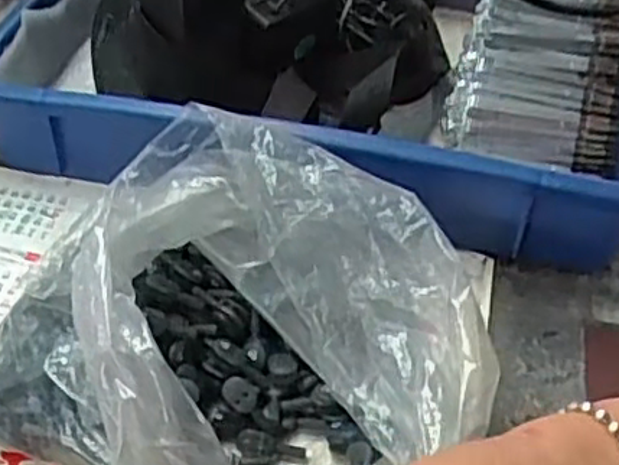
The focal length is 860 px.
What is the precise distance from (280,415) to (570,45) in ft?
1.061

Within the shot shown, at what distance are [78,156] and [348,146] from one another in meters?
0.181

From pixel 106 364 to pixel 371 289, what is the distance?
0.485ft

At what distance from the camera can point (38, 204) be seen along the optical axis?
55.6cm

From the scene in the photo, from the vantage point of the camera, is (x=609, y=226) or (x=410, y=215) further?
(x=609, y=226)

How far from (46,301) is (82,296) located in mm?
57

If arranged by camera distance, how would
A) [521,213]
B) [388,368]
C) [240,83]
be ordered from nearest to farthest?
[388,368]
[521,213]
[240,83]

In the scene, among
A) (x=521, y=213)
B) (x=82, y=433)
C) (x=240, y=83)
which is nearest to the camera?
(x=82, y=433)

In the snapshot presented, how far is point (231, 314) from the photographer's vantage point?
44.7 cm

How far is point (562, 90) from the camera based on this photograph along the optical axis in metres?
0.581

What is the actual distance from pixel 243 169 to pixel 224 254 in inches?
1.77

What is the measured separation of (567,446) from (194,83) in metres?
0.367

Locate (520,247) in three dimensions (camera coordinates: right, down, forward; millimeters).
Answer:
(120, 10, 518)

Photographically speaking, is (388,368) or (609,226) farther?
(609,226)

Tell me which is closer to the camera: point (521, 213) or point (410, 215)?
point (410, 215)

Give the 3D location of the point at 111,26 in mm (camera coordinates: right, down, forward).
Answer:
(-141, -146, 612)

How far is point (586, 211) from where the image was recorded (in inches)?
19.25

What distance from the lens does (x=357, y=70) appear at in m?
0.637

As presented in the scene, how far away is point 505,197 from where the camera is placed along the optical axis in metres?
0.493

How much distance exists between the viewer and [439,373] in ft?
1.360

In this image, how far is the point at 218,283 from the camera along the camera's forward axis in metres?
0.467

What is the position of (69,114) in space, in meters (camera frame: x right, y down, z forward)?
(-0.147, -0.072, 0.520)

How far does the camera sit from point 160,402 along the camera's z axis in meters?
0.362
